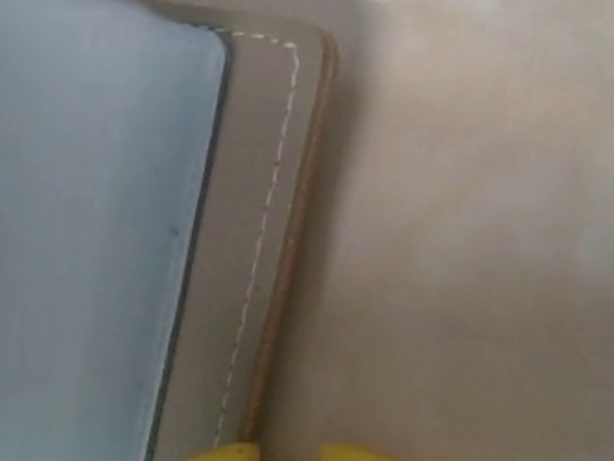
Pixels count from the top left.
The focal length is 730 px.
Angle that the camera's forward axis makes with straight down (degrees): 24°
